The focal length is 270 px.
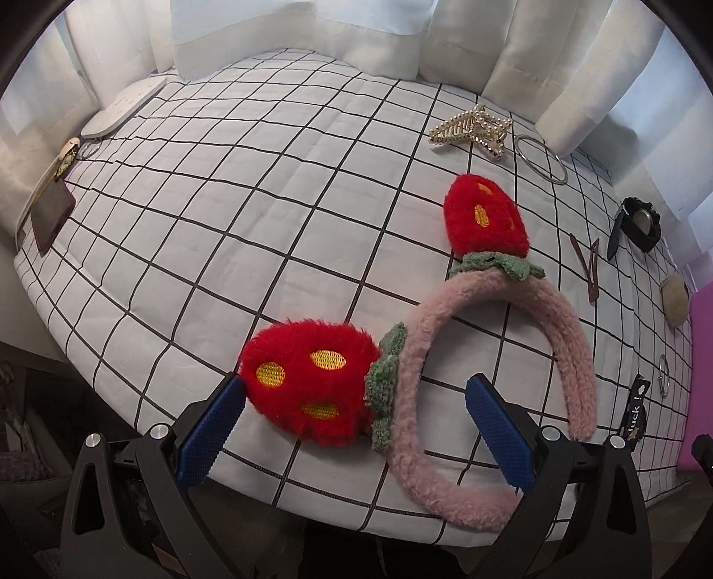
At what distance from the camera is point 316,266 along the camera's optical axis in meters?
0.160

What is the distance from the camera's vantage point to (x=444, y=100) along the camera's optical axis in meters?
0.236

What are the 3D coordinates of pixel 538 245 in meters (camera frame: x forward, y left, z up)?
(0.180, -0.143, 0.042)

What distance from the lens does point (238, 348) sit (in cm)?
14.0

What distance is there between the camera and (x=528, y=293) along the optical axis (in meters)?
0.140

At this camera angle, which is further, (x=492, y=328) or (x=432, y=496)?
(x=492, y=328)

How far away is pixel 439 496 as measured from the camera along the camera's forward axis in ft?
0.322

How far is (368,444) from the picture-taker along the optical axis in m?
0.126

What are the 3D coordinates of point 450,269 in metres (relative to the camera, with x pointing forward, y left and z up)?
(0.163, -0.058, 0.018)

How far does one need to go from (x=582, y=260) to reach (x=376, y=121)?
0.221 metres

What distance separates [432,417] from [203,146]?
0.275 metres

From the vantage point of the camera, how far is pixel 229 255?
158mm

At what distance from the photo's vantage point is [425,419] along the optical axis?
135mm

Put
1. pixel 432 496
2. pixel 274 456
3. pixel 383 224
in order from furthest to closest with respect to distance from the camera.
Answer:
pixel 383 224
pixel 274 456
pixel 432 496

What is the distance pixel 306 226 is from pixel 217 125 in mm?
163

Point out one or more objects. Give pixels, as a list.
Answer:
- headband [490, 379]

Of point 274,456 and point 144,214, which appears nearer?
point 274,456

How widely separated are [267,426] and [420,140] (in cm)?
24.0
